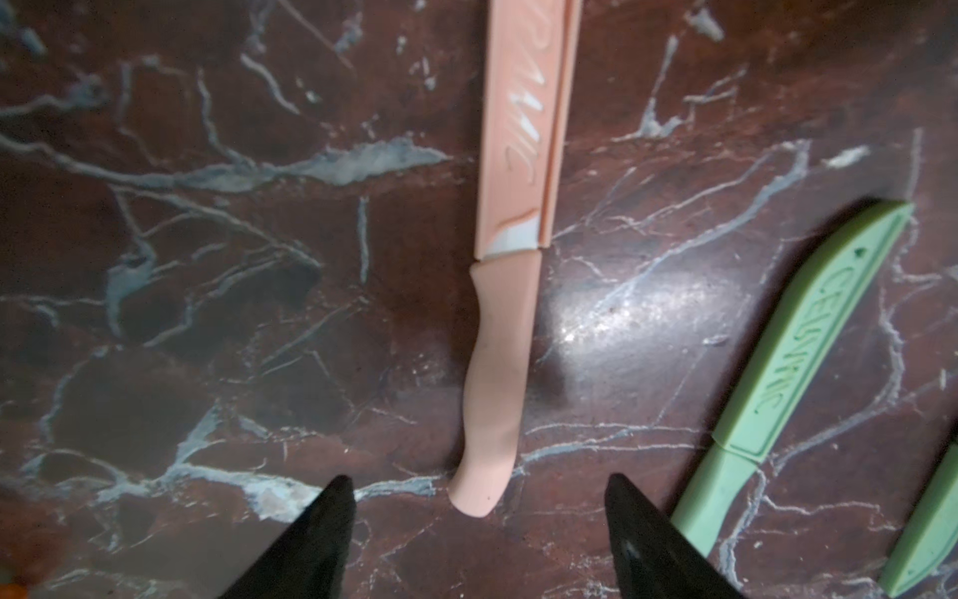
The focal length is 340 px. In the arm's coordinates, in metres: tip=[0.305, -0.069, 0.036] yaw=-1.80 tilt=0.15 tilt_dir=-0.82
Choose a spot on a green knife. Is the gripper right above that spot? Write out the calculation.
Green knife: pixel (830, 281)
Going straight down, the gripper lands at: (474, 450)
Gap right in the picture ≈ 0.106 m
Gap up in the picture ≈ 0.050 m
Picture right, in the arm's axes = (cos(yaw), sin(yaw)) = (cos(-1.80), sin(-1.80)) = (-0.227, -0.974)
Picture up, in the arm's axes = (-sin(yaw), cos(yaw)) = (0.974, -0.227)
Move = gap right × picture right + gap up × picture up = 0.106 × (-0.227, -0.974) + 0.050 × (0.974, -0.227) = (0.025, -0.115) m
Goal = tip + move = (0.305, -0.069) + (0.025, -0.115) = (0.330, -0.184) m
Distance to move = √(0.025² + (-0.115)²) = 0.118 m
Lined up (within 0.02 m)? 0.118 ≥ 0.02, so no
